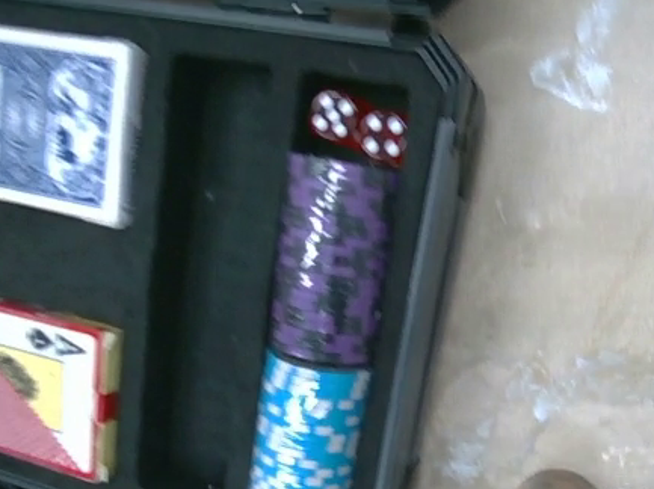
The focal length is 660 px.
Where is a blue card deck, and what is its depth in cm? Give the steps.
Position in the image: (38, 89)
Edge pixels: (21, 204), (43, 32)
Size in the image = √((43 - 21)² + (204 - 32)²) = 173 px
True size ≈ 6.5 cm
Distance = focal length · true size / size in the image = 660 · 6.5 / 173 = 24.8 cm
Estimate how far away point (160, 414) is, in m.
0.278
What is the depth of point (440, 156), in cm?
21.9
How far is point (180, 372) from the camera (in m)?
0.281
